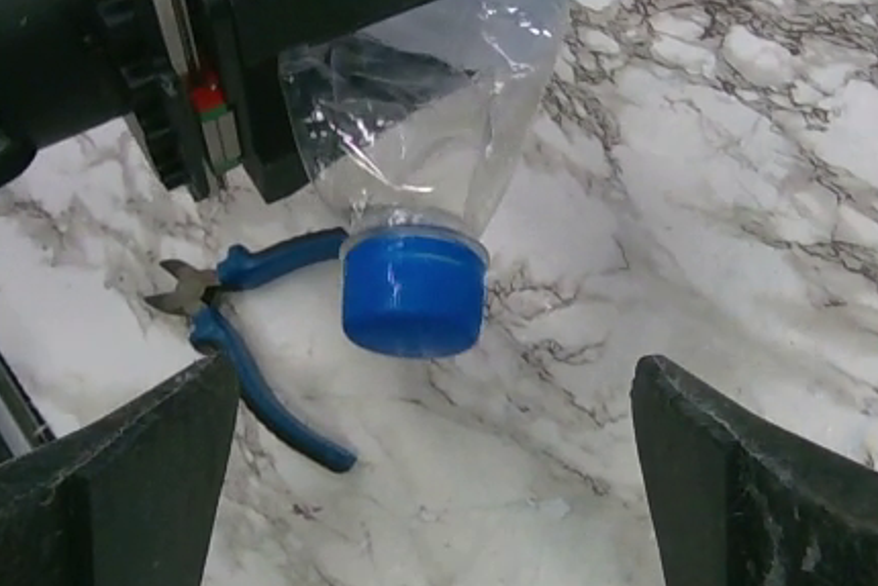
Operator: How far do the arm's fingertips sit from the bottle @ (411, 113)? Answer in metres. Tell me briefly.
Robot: approx 0.063 m
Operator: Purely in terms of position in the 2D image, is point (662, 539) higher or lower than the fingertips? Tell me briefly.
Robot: In the 2D image, point (662, 539) appears lower than the fingertips.
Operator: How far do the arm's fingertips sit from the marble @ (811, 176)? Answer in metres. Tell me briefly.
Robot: approx 0.250 m
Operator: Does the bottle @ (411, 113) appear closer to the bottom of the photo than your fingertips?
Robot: no
